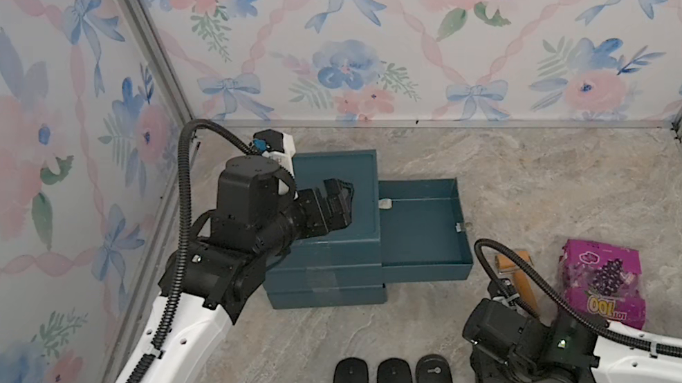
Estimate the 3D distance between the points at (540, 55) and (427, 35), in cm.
25.4
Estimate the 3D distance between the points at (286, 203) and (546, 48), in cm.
72.5
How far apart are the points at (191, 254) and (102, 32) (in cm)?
63.4
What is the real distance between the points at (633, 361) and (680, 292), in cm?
52.6
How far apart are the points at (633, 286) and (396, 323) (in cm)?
42.6
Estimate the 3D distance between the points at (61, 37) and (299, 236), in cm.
54.0
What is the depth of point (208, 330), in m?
0.472
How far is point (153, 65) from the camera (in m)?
1.092
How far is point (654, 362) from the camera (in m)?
0.513
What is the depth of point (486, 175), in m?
1.146
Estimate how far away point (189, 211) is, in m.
0.483
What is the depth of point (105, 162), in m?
0.947
